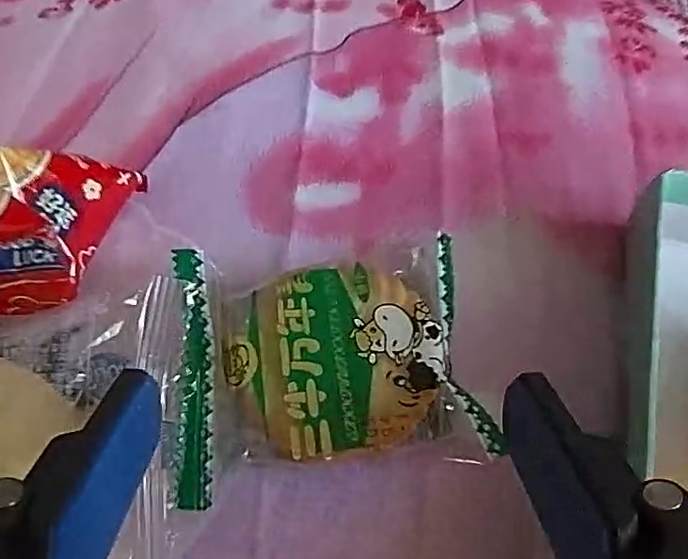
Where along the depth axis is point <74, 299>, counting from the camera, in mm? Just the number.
125
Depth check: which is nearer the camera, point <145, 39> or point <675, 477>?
point <675, 477>
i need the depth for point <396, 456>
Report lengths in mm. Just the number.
140
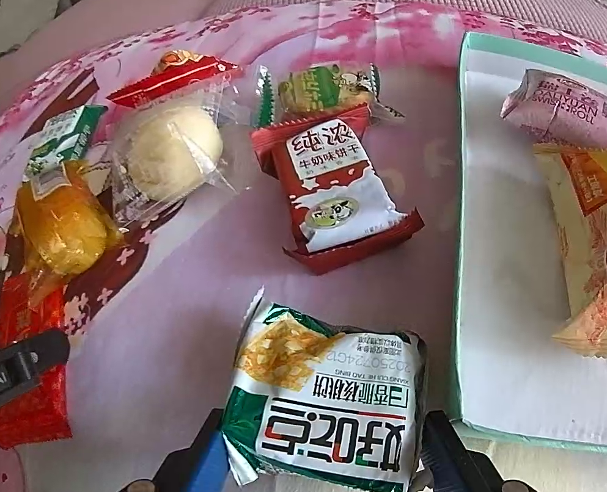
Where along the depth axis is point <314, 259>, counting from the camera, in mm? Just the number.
147
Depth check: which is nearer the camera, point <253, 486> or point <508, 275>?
point <253, 486>
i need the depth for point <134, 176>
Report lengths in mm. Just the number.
182
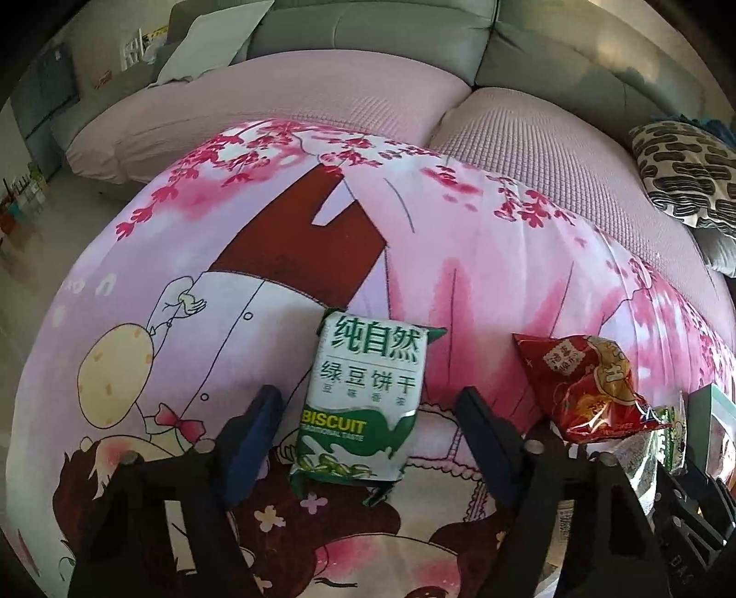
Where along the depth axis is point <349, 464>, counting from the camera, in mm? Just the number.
86
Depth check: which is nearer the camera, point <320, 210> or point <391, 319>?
point <391, 319>
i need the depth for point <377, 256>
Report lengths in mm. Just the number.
147
